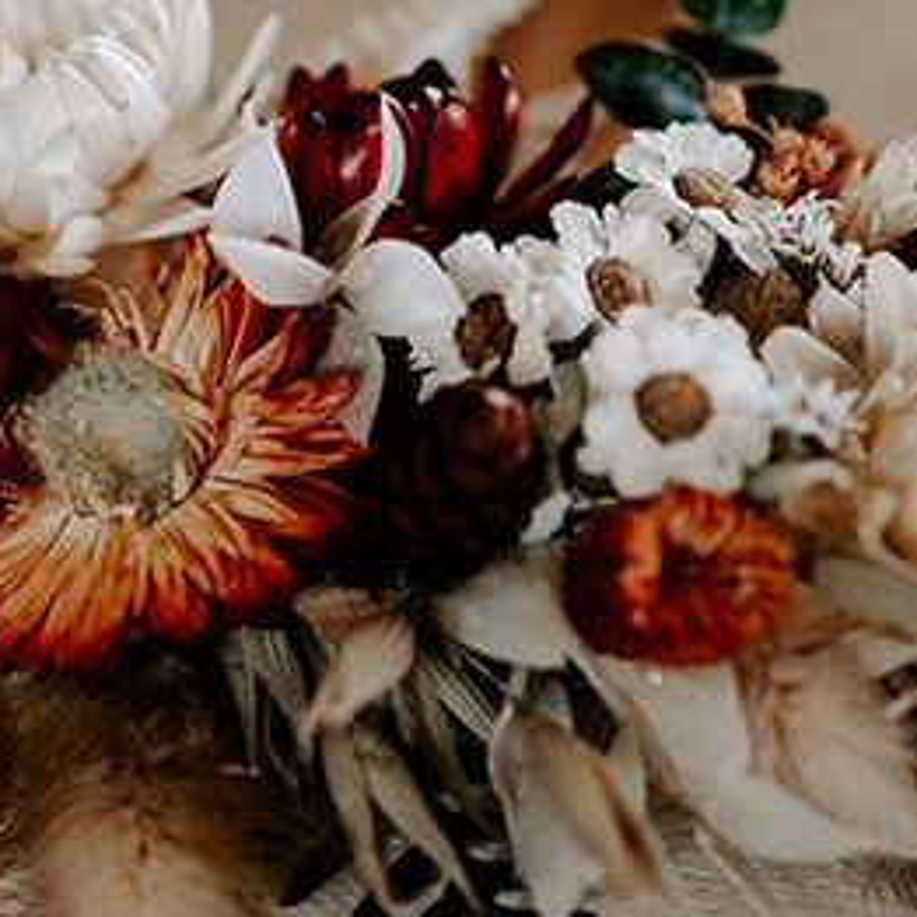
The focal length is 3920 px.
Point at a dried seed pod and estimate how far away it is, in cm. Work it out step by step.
Position in the image: (456, 481)
Opposite edges: (414, 579), (491, 386)
Apparent size = √((491 - 414)² + (579 - 386)²) = 208 px
Real size ≈ 2.0 cm
Depth = focal length × real size / apparent size = 3920 × 2.0 / 208 = 37.7 cm
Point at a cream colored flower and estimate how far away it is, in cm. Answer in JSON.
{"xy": [40, 96], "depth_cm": 39.4}
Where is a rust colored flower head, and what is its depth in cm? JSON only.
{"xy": [155, 481], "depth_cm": 39.4}
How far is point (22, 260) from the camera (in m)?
0.40
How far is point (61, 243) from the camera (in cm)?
39.6
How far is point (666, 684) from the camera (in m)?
0.38
